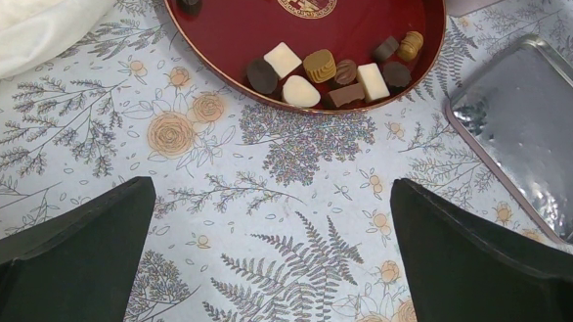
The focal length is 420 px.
**Would the silver metal tray near 546,133 have to move rightward in the picture to reach its centre?
A. no
B. yes**
A

**Would the silver metal tray near 546,133 have to move leftward in the picture to reach its centre?
A. no
B. yes**
B

